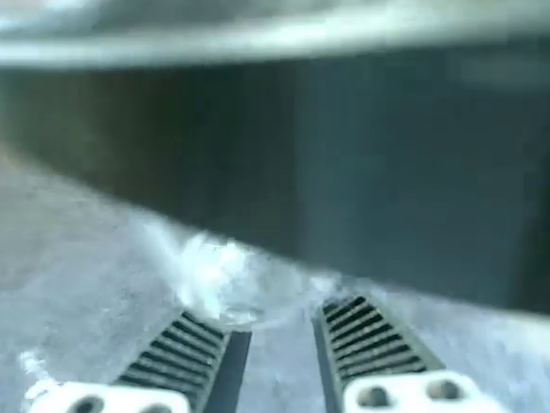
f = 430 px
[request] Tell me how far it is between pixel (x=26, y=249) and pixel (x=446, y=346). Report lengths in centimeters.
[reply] It comes to 27.9 cm.
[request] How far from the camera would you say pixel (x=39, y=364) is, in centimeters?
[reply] Maybe 24.3 cm.
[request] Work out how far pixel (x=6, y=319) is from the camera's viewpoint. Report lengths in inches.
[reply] Somewhere near 10.4 in.
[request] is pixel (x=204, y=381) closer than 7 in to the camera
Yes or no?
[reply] yes
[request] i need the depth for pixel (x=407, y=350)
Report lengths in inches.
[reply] Around 3.6 in.
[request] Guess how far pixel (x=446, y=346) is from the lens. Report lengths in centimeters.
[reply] It's 23.0 cm away.
